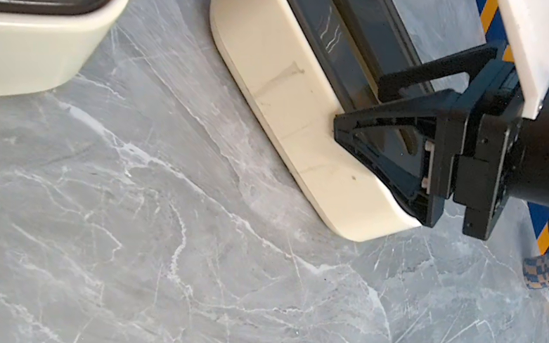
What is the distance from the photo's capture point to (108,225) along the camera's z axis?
0.828ft

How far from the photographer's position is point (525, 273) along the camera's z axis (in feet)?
1.88

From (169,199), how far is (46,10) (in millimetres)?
115

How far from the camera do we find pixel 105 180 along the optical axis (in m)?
0.26

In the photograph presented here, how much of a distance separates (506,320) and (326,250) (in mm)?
300

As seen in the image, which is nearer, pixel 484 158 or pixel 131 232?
pixel 484 158

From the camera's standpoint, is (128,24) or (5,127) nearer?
(5,127)

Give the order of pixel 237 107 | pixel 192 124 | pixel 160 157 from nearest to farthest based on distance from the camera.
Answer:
pixel 160 157, pixel 192 124, pixel 237 107

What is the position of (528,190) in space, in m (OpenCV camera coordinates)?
(0.130, 0.010, 0.234)

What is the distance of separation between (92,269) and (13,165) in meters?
0.06

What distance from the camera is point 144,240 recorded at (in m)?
0.26

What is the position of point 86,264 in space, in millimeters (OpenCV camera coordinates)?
(-92, 45, 240)

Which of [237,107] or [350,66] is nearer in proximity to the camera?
[350,66]

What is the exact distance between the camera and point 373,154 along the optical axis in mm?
280

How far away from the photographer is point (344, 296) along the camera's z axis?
13.80 inches

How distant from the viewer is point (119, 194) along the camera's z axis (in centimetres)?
26.2

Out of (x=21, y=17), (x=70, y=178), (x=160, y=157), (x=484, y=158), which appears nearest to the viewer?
(x=21, y=17)

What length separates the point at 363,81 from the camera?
0.31 metres

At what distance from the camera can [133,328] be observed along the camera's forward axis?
24.4 cm

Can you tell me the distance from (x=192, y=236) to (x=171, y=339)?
0.06 m

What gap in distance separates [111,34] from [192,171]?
0.08 m

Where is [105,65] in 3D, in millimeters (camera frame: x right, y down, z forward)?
(-90, -51, 278)

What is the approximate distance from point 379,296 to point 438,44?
31.1 cm
